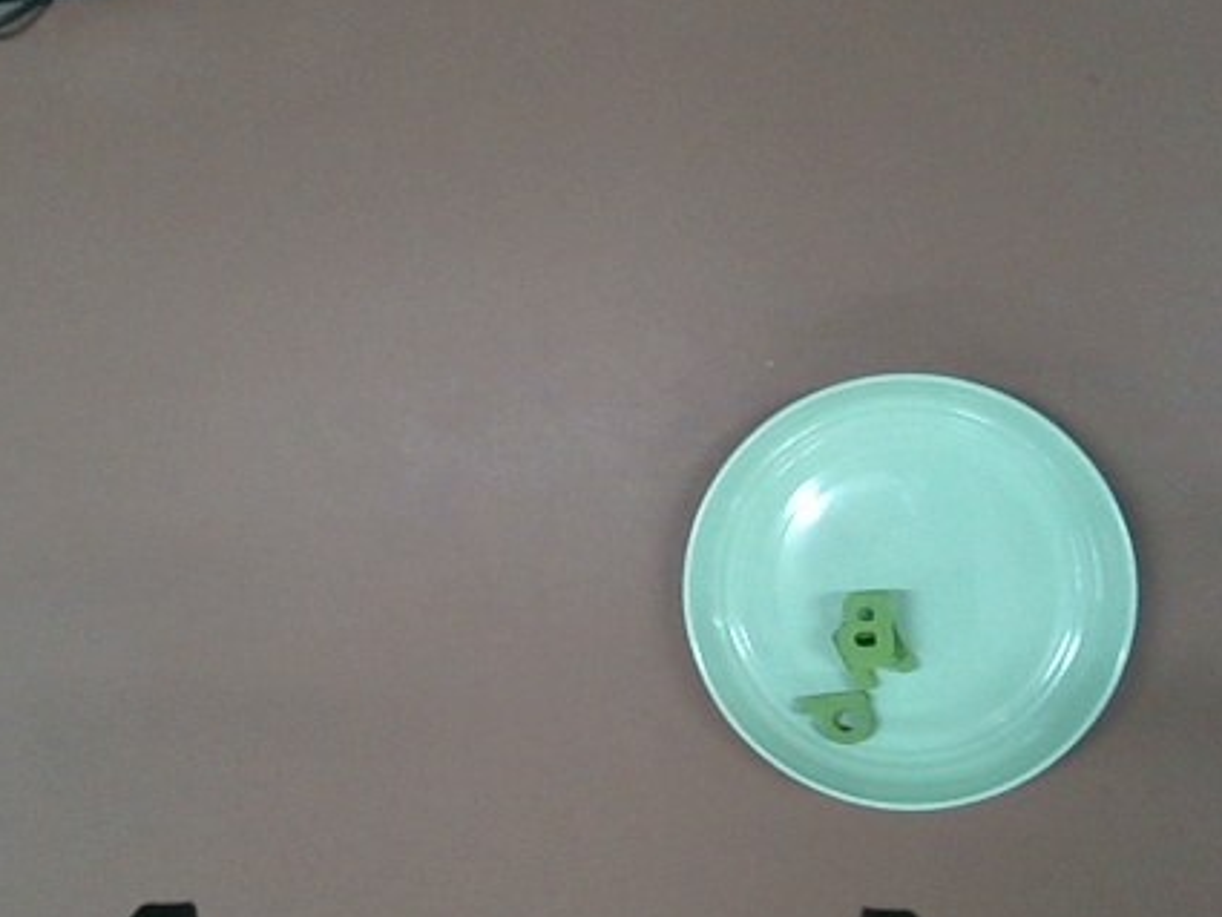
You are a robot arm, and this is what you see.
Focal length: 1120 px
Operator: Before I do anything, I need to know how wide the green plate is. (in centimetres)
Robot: 19.8 cm
